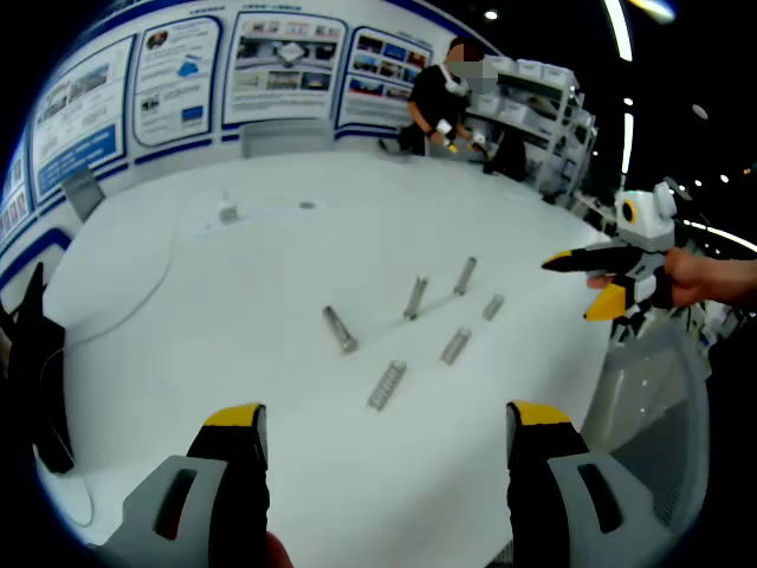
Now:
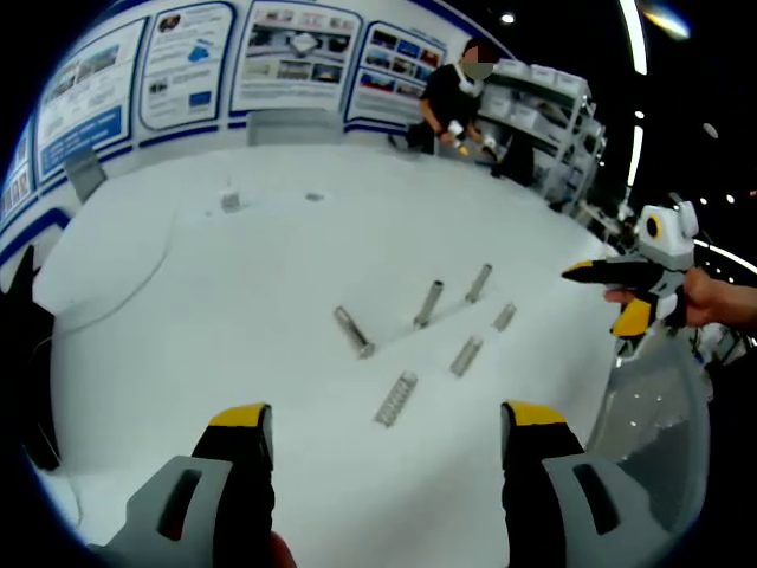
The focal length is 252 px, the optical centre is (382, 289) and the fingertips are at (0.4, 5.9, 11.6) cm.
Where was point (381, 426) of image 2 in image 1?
[373, 410]
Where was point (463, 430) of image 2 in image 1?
[454, 414]
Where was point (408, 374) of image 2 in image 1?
[398, 362]
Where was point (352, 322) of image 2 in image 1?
[339, 320]
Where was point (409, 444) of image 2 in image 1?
[402, 429]
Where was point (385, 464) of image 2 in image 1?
[377, 447]
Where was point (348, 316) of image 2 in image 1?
[335, 315]
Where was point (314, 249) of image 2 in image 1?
[307, 254]
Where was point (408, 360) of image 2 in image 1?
[398, 351]
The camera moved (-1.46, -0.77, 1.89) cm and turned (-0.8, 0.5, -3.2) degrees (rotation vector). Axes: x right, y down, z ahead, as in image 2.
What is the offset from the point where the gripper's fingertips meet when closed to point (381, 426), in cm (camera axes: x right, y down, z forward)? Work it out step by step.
In image 1: (373, 410)
Lens distortion: too large to triangulate
Estimated depth ≈ 18.1 cm
Right of the camera ≈ -0.1 cm
Down from the camera ≈ 11.0 cm
From the fingertips = (right, down, depth) - fingertips = (-0.1, 11.0, 18.1) - (0.4, 5.9, 11.6) = (-0.5, 5.1, 6.5) cm
Is that point where the fingertips would close? no
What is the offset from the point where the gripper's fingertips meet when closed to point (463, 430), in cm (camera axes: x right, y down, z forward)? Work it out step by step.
In image 1: (454, 414)
Lens distortion: too large to triangulate
Estimated depth ≈ 18.9 cm
Right of the camera ≈ 7.1 cm
Down from the camera ≈ 12.4 cm
From the fingertips = (right, down, depth) - fingertips = (7.1, 12.4, 18.9) - (0.4, 5.9, 11.6) = (6.7, 6.5, 7.3) cm
Is that point where the fingertips would close? no
